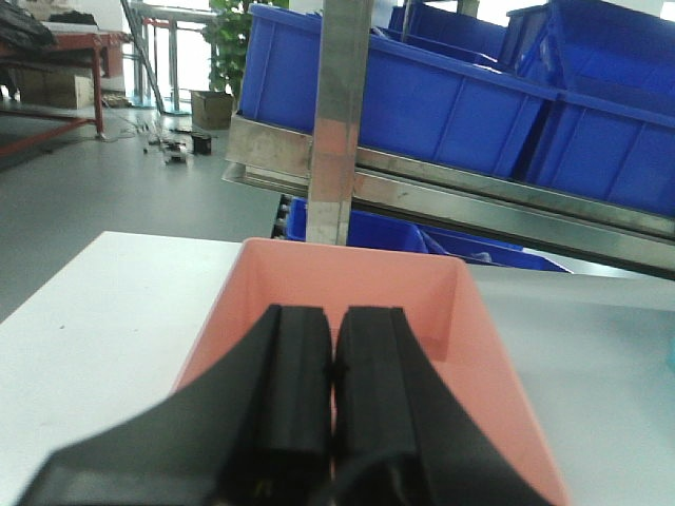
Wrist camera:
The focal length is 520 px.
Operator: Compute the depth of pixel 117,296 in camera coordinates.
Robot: around 58.3 cm
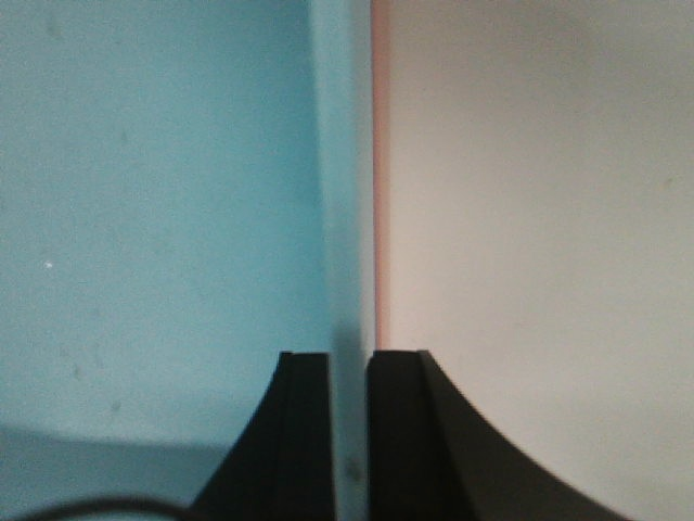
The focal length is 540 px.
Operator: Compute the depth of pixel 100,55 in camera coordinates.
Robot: around 19.0 cm
